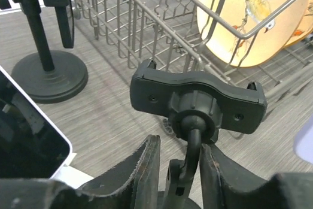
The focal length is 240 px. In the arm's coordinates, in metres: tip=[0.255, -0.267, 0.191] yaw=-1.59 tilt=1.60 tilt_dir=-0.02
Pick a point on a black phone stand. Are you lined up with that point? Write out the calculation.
Black phone stand: pixel (196, 96)
Going straight down, the gripper lands at: (179, 143)
Error right in the picture ~ 0.003 m
Error up in the picture ~ 0.005 m
Picture right, in the arm's axes = (cos(yaw), sin(yaw)) = (cos(-1.59), sin(-1.59)) = (-0.019, -1.000)
Picture up, in the arm's axes = (-sin(yaw), cos(yaw)) = (1.000, -0.019)
Move = error right * picture right + error up * picture up = 0.003 * (-0.019, -1.000) + 0.005 * (1.000, -0.019) = (0.005, -0.003) m
New position = tip + move = (0.255, -0.267) + (0.005, -0.003) = (0.260, -0.270) m
Length of the move = sqrt(0.005**2 + (-0.003)**2) = 0.006 m
Lined up (within 0.02 m)? 0.006 < 0.02, so yes
